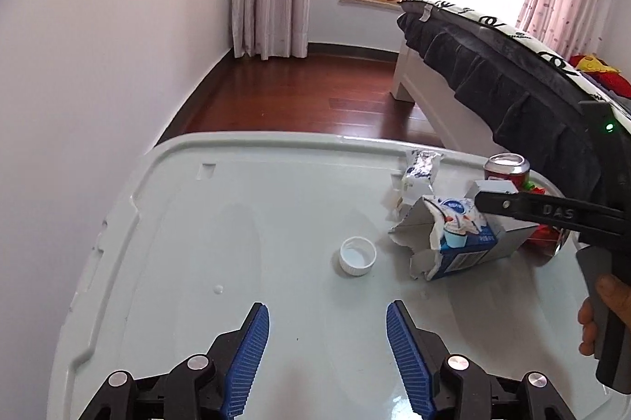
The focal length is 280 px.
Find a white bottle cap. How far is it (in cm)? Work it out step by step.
Position in the image: (356, 254)
Edges: (340, 247), (373, 265)
Apparent span = √((373 - 340)² + (265 - 247)²) = 38 px
True span ≈ 3.4 cm
Depth = focal length · true span / apparent span = 280 · 3.4 / 38 = 25.1 cm
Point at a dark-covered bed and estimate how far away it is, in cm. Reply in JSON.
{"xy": [533, 81], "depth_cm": 41.0}
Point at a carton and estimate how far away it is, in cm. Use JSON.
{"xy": [460, 241], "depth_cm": 21.6}
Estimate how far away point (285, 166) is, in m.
0.32
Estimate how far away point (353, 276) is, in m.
0.25
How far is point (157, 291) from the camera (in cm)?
21.1
